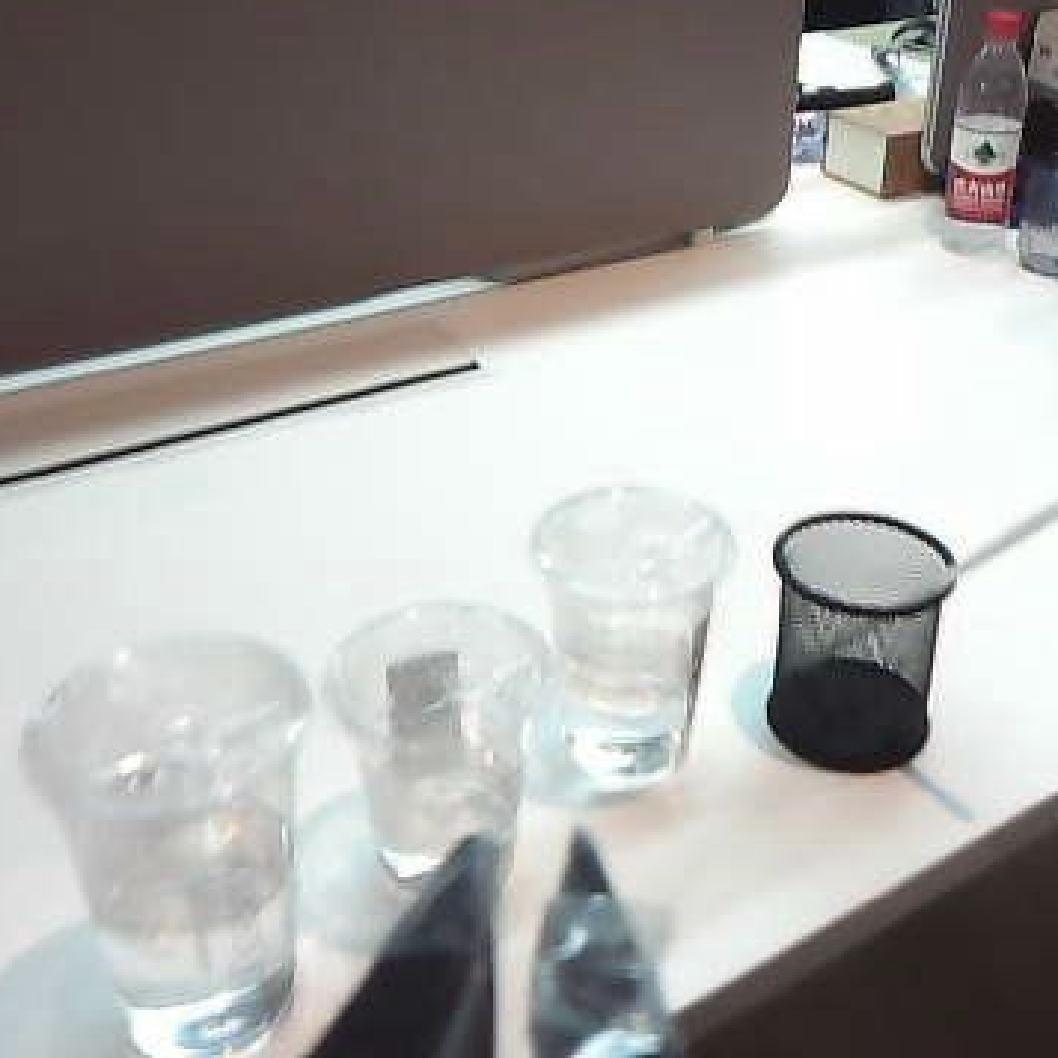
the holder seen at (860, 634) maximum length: 5 in
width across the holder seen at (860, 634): 3 in
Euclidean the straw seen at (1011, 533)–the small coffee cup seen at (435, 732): 16 in
